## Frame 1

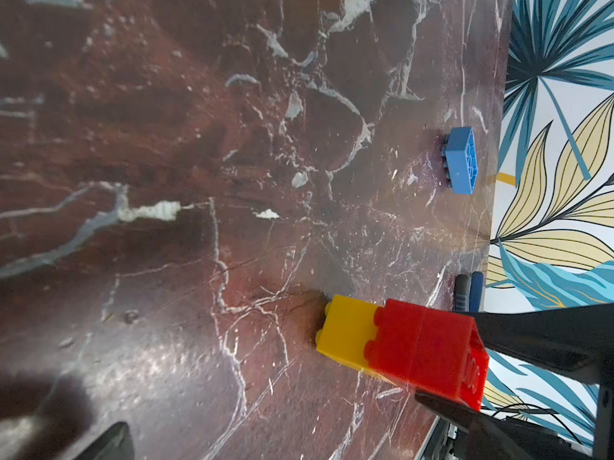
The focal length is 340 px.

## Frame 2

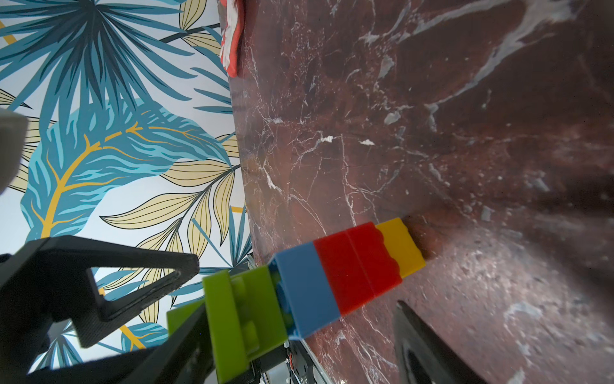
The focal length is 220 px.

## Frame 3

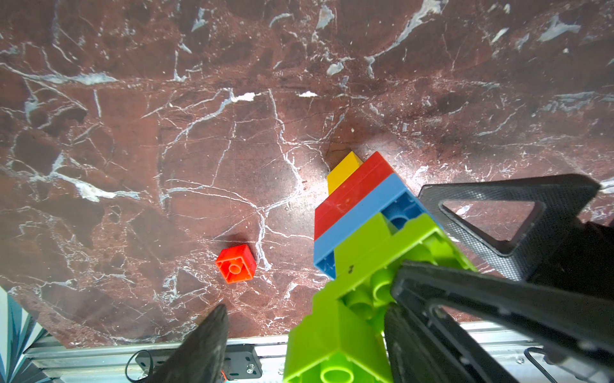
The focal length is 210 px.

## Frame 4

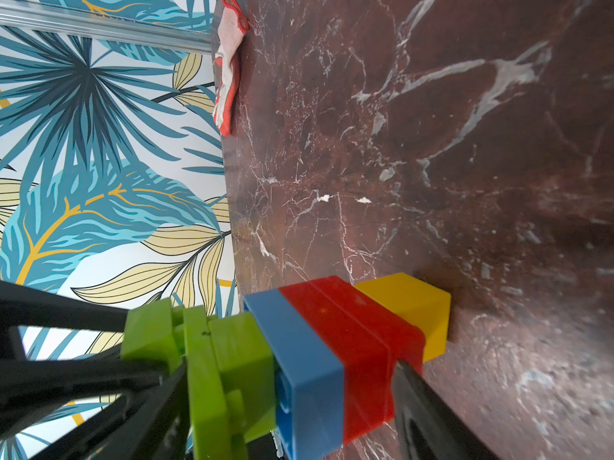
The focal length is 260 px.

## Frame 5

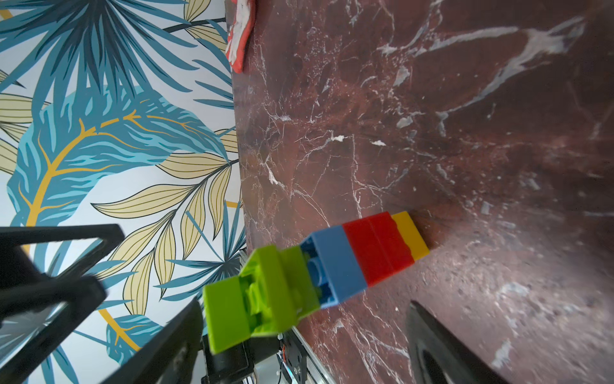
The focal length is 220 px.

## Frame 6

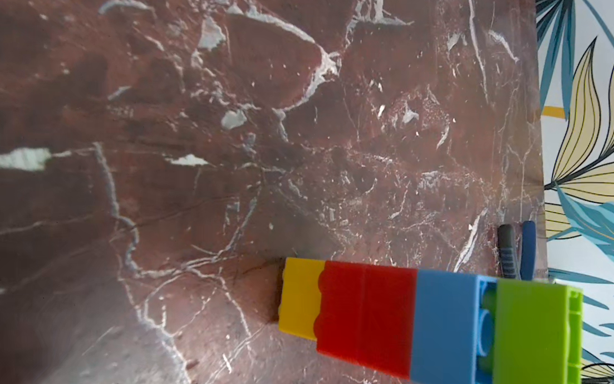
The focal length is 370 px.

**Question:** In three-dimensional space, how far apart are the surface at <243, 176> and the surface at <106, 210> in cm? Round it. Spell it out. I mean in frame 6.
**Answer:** six centimetres

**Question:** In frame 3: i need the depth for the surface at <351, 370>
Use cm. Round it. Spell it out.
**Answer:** eight centimetres

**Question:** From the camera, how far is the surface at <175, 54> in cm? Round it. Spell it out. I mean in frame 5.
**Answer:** fifty-six centimetres

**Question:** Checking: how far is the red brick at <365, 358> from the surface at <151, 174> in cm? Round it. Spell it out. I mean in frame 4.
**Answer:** sixty-six centimetres

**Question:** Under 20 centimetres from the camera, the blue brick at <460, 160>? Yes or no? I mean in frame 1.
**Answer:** no

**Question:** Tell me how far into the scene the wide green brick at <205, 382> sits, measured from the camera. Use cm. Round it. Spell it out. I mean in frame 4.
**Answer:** eight centimetres

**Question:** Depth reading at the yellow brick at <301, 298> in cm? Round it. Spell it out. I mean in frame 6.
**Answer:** sixteen centimetres

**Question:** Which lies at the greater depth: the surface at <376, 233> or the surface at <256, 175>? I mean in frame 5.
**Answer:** the surface at <256, 175>

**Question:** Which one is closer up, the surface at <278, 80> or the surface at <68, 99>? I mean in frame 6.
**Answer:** the surface at <68, 99>

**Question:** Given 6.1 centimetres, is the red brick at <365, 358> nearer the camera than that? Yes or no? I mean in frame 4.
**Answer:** no

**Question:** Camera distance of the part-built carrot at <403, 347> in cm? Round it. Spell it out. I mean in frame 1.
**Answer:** fifteen centimetres

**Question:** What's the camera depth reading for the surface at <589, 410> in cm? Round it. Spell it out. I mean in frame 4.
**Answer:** ten centimetres

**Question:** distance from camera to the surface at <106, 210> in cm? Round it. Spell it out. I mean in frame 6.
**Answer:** thirteen centimetres

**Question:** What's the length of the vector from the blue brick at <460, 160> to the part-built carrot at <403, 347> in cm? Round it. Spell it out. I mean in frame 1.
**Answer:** twenty-six centimetres

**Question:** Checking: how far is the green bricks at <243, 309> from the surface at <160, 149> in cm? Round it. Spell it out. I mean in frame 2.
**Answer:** sixty-one centimetres

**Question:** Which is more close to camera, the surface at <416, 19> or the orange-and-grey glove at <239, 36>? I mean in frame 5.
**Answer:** the surface at <416, 19>

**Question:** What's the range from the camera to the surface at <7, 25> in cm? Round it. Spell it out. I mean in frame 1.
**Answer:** eight centimetres

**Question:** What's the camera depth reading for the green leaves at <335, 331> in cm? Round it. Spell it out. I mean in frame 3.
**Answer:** eight centimetres

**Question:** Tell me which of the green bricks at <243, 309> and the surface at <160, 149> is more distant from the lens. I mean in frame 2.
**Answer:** the surface at <160, 149>

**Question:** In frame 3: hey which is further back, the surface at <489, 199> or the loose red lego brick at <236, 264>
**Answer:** the loose red lego brick at <236, 264>

